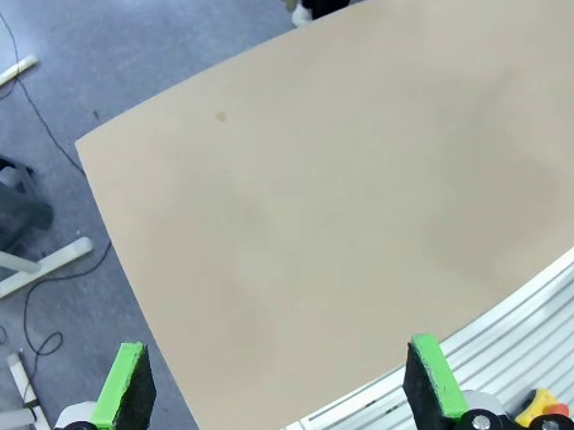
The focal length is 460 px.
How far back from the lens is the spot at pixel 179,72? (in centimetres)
The spot at pixel 179,72 has a depth from the camera of 181.8 centimetres.
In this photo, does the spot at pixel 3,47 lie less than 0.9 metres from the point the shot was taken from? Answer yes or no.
No.
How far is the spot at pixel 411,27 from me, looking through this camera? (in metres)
From where the picture was taken, the spot at pixel 411,27 is about 0.813 metres away.
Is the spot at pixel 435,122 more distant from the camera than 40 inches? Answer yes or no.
No.
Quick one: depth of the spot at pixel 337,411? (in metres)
The spot at pixel 337,411 lies at roughly 0.767 metres from the camera.
